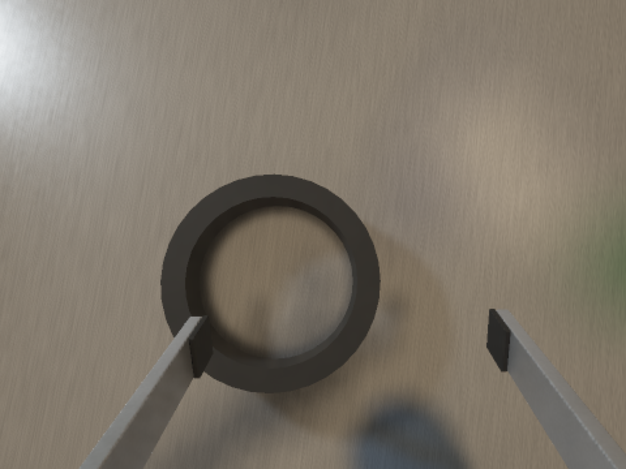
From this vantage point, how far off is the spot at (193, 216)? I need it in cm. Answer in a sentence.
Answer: The depth is 20 cm.
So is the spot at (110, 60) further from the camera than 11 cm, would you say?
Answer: Yep
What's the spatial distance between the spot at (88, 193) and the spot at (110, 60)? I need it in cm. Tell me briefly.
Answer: 7 cm
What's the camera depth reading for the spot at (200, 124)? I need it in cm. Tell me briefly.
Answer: Close to 23 cm.
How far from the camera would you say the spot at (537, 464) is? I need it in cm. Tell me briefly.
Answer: Looks like 21 cm.
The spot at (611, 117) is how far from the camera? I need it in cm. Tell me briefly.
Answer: Estimated at 23 cm.
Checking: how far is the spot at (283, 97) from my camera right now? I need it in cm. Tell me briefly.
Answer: 23 cm.
